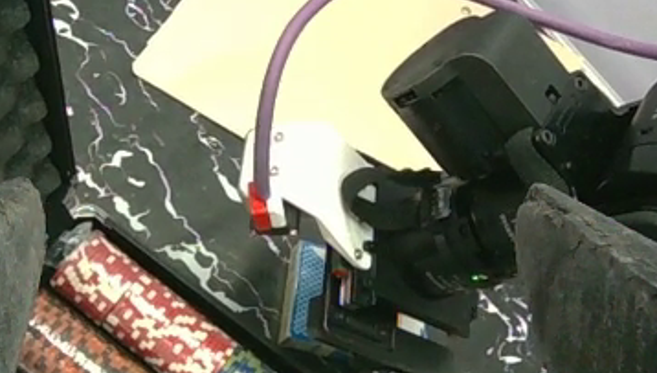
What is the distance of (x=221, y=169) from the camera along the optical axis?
54.8 cm

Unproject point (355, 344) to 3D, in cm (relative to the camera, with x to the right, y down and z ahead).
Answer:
(1.3, 8.0, 41.7)

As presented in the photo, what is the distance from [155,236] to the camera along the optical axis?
511 mm

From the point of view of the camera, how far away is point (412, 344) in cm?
44.1

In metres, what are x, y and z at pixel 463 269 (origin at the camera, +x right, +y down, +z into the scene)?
(0.065, 0.039, 0.395)

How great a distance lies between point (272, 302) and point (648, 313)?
0.43 meters

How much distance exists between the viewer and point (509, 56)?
0.33m

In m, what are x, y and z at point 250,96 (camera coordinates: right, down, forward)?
(-0.057, -0.066, 0.578)

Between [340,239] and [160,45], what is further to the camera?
[160,45]

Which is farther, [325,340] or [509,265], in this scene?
[325,340]

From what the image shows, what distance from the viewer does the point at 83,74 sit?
542 mm

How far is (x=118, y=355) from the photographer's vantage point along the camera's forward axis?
1.423 feet

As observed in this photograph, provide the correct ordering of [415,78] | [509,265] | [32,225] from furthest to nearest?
[509,265] > [415,78] > [32,225]

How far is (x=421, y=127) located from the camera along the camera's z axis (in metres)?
0.36

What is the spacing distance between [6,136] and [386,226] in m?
0.20

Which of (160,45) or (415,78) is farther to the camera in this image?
(160,45)

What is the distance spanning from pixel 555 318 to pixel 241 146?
0.44 meters

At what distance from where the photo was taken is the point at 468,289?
41.0cm

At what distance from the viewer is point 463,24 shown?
0.35 m

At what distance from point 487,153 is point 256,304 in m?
0.22

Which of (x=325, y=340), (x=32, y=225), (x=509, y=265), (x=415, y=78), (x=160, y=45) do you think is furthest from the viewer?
(x=160, y=45)

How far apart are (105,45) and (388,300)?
286mm

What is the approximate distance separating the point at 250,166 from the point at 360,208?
0.06m
